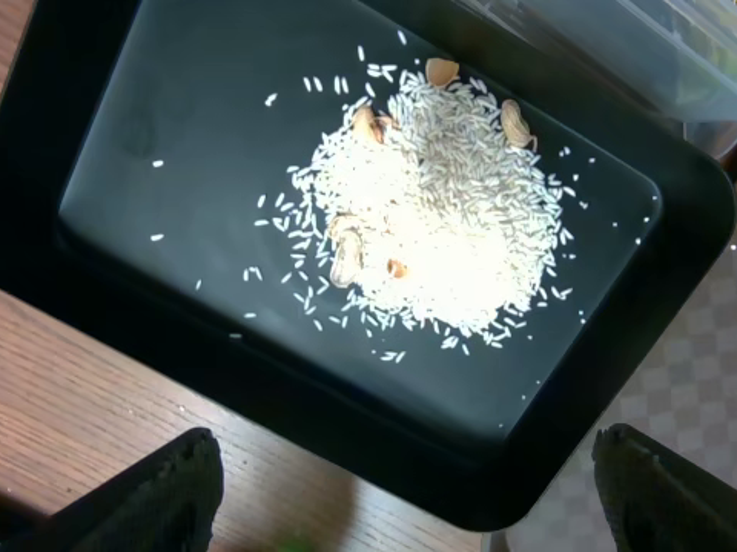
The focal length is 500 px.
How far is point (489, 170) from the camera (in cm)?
22.2
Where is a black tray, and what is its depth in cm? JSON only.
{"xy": [442, 423], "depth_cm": 25.5}
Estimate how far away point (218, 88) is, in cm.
22.1
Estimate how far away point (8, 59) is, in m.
0.223
